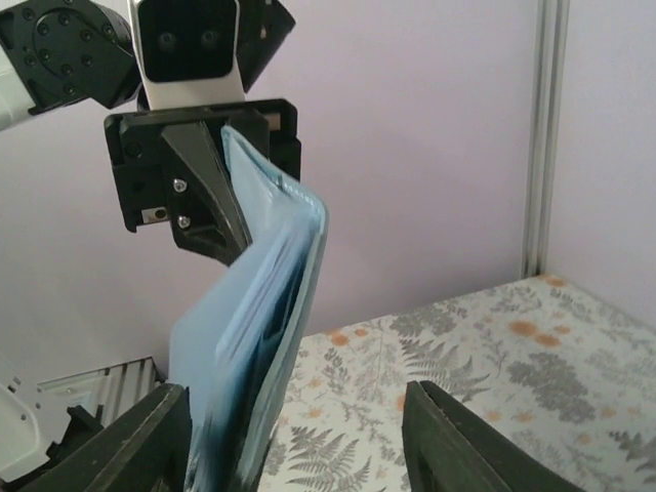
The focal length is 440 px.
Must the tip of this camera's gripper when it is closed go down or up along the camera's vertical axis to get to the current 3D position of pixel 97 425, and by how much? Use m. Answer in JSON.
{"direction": "down", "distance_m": 0.149}

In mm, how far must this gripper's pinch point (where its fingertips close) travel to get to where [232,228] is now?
97

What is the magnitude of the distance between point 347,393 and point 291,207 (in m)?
0.539

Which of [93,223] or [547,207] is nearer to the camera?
[93,223]

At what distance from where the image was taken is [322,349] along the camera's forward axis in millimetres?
717

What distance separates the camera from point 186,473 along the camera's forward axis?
9.4 centimetres

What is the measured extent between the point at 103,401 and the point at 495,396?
570 mm

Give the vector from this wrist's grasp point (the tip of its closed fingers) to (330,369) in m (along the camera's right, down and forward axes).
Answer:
(0.008, 0.152, 0.572)

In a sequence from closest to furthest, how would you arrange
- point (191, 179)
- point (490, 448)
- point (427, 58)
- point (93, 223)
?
point (490, 448) < point (191, 179) < point (93, 223) < point (427, 58)

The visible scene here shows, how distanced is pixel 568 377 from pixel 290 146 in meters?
0.544

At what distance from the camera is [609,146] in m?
0.672

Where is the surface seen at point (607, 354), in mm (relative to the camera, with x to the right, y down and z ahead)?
(387, 151, 639)

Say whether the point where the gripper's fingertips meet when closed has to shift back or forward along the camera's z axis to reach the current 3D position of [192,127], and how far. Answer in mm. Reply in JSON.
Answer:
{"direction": "forward", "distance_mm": 105}

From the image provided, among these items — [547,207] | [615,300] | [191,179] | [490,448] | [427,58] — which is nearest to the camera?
[490,448]

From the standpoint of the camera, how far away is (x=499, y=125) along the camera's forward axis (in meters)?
0.747

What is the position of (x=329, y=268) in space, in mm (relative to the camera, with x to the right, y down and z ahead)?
(1, 38, 761)

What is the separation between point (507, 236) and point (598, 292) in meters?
0.169

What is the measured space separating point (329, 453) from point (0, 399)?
0.356 meters

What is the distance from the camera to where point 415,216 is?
76.9cm

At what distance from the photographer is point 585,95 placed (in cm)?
68.8

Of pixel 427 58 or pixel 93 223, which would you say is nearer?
pixel 93 223

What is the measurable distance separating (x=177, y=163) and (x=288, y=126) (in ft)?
0.244

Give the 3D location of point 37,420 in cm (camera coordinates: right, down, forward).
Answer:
(-25.7, 15.4, 36.4)

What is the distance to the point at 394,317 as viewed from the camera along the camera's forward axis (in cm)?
77.5

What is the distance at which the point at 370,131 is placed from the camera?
2.257ft

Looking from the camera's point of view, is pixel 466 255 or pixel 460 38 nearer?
pixel 460 38

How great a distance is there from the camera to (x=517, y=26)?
0.690 meters
